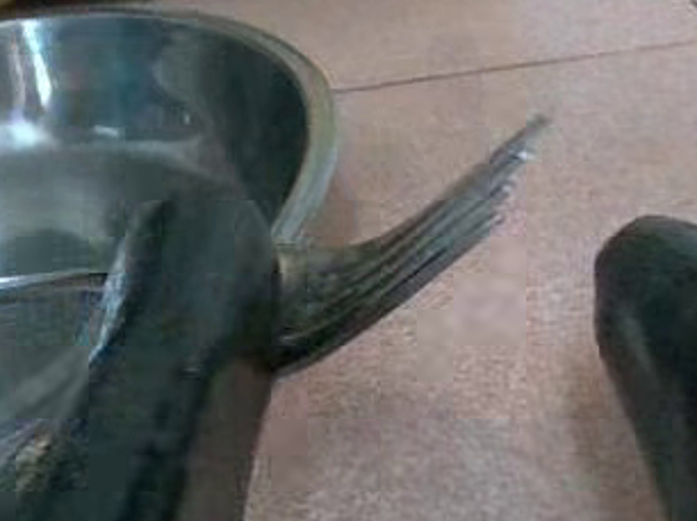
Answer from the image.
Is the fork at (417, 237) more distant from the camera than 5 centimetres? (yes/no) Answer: yes
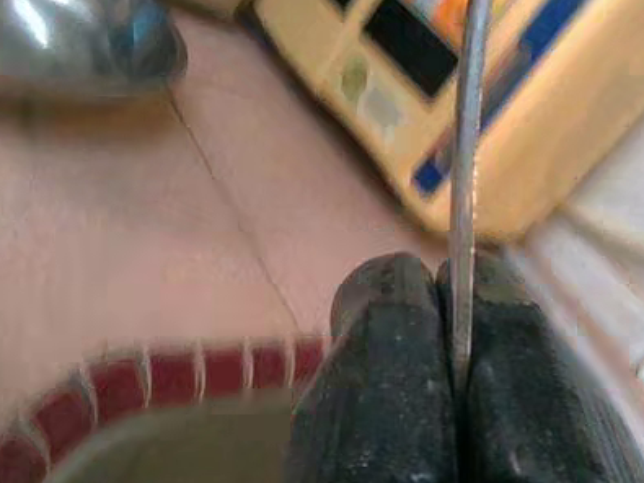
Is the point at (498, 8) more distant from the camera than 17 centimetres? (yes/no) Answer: yes
